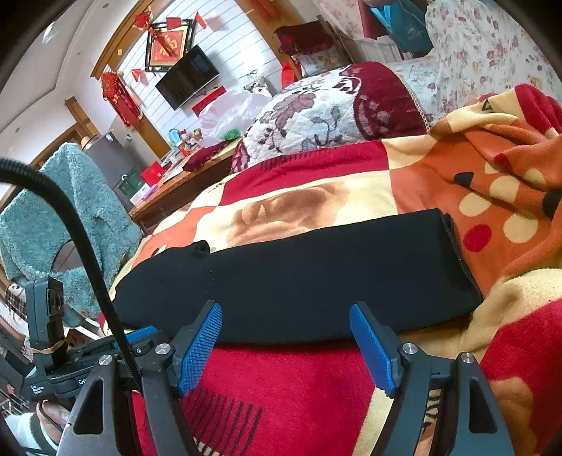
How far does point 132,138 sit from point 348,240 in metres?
3.290

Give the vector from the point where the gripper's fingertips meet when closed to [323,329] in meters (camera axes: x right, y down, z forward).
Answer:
(0.030, 0.025, 0.026)

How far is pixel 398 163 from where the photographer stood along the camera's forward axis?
274 mm

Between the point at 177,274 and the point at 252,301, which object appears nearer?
the point at 252,301

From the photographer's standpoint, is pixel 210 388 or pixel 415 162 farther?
pixel 415 162

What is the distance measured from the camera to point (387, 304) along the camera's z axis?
13.8 centimetres

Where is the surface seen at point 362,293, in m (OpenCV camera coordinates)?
(0.061, 0.034, 0.156)

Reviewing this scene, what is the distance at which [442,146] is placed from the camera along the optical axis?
195 mm

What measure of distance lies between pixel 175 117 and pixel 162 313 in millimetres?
2577

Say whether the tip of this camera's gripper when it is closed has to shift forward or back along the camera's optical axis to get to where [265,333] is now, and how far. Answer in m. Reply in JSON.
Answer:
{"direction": "forward", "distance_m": 0.047}

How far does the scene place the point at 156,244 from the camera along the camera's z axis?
0.483 metres

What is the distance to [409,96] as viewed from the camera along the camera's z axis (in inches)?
11.82

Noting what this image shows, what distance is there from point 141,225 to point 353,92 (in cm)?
157.8

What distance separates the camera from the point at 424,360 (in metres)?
0.062

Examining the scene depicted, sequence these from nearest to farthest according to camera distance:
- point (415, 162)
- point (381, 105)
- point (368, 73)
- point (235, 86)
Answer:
point (415, 162)
point (381, 105)
point (368, 73)
point (235, 86)

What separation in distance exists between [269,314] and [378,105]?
1.403 ft

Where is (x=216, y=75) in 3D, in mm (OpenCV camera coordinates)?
(-617, -1623, 1474)

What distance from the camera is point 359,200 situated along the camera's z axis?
0.784 feet

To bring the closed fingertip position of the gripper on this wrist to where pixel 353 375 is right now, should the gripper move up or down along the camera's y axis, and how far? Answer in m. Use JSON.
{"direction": "down", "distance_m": 0.057}

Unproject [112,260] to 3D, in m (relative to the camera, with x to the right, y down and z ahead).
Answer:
(-0.479, 0.033, 0.474)

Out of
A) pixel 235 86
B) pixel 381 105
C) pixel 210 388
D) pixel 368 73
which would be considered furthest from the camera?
pixel 235 86

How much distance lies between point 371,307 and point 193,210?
1.340 ft

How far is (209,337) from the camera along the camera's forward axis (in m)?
0.096

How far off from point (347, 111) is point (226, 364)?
0.475m

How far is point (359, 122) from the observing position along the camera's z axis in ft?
1.187

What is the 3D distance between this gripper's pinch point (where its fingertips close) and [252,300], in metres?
0.080

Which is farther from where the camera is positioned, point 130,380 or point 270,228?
point 270,228
